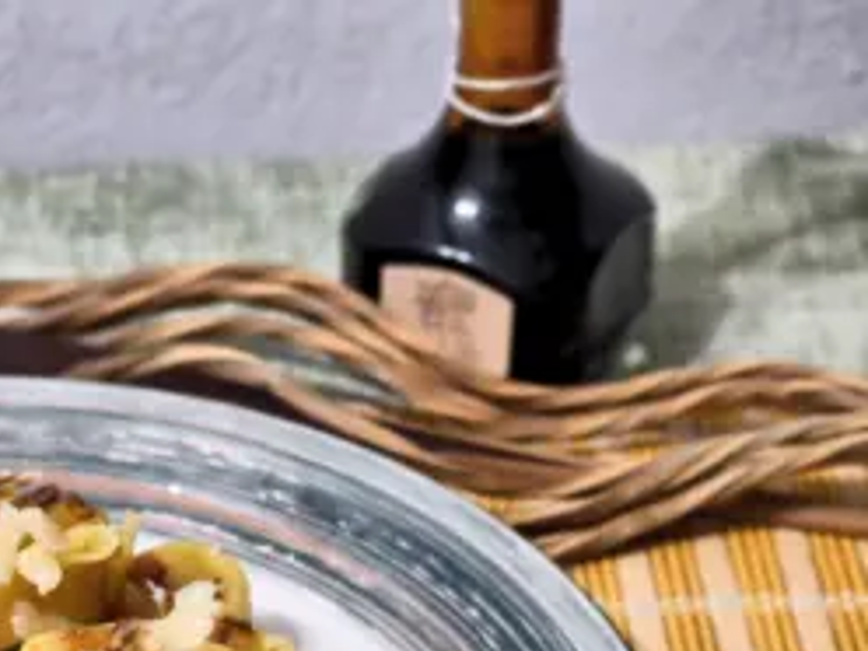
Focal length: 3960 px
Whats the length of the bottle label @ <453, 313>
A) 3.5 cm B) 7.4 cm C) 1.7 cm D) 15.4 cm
A)

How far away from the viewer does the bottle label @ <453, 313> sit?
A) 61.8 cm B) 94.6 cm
B)

